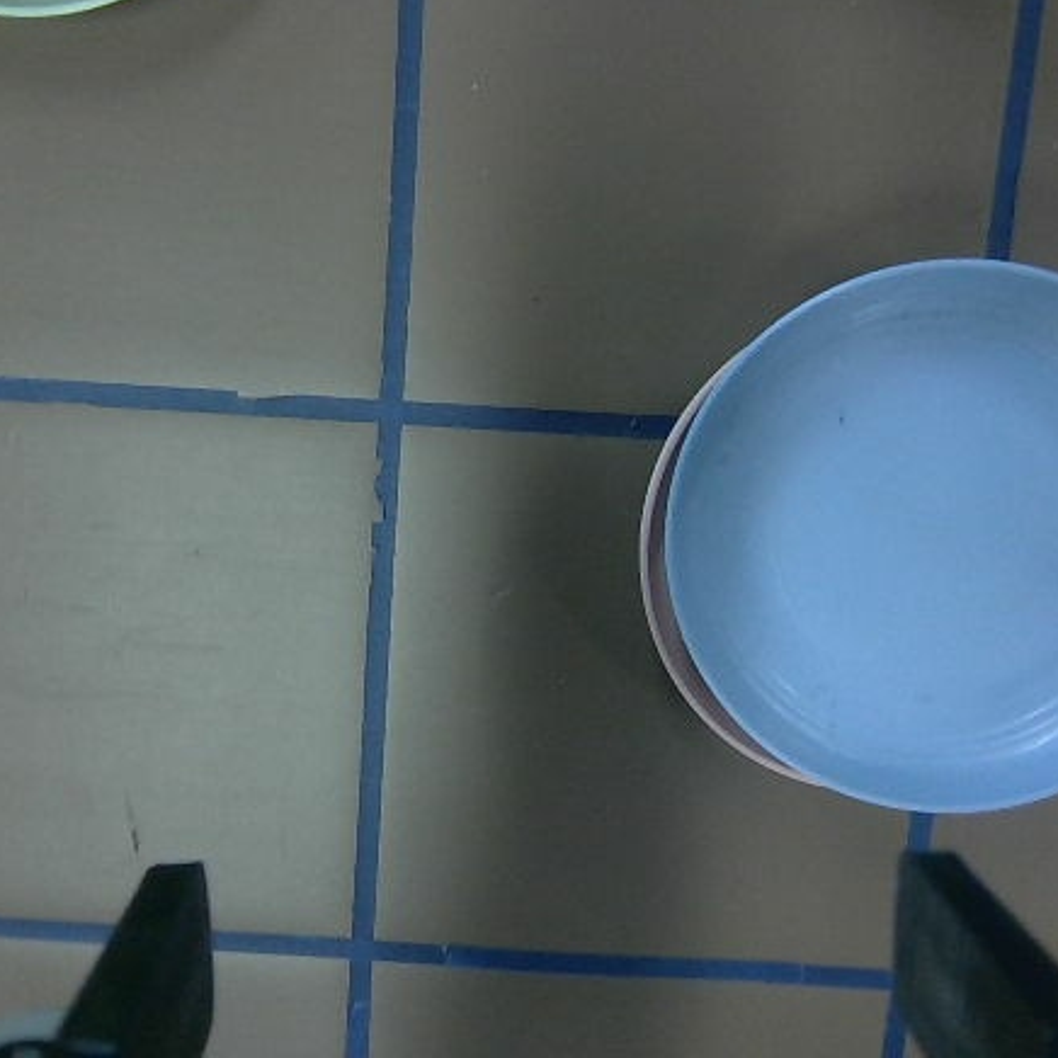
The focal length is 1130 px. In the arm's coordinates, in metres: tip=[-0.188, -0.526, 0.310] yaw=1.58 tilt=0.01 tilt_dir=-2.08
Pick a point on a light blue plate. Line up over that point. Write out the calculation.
Light blue plate: pixel (950, 498)
Going straight down, the gripper lands at: (501, 534)
Offset right in the image ≈ 0.186 m
Offset up in the image ≈ 0.011 m
Image right, in the arm's axes = (cos(yaw), sin(yaw)) = (cos(1.58), sin(1.58)) = (-0.009, 1.000)
Image up, in the arm's axes = (-sin(yaw), cos(yaw)) = (-1.000, -0.009)
Move = offset right * image right + offset up * image up = 0.186 * (-0.009, 1.000) + 0.011 * (-1.000, -0.009) = (-0.013, 0.186) m
New position = tip + move = (-0.188, -0.526) + (-0.013, 0.186) = (-0.201, -0.340) m
Length of the move = sqrt((-0.013)^2 + 0.186^2) = 0.186 m
Lined up before the move (within 0.02 m)? 0.186 >= 0.02, so no
